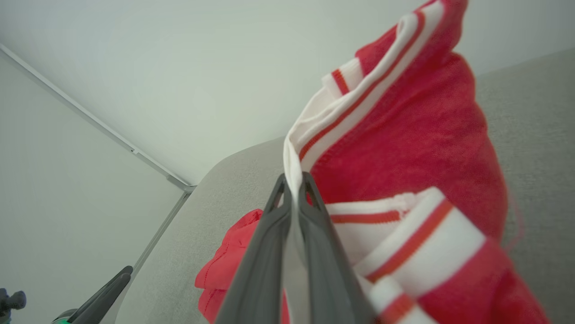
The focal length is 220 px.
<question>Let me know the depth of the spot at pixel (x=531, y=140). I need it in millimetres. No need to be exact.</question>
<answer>156</answer>
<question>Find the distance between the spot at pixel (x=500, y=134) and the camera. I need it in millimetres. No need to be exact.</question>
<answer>174</answer>
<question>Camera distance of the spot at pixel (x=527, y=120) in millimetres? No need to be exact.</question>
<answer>165</answer>
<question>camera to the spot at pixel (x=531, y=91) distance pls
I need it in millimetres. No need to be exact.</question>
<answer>178</answer>
